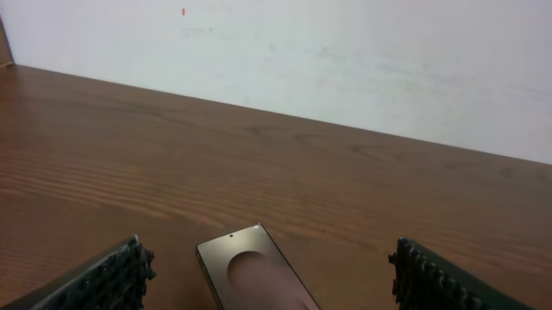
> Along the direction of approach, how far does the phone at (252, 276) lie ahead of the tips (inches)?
~4.5 inches
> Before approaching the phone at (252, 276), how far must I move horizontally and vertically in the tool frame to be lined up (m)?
0.024 meters to the left, 0.146 meters down
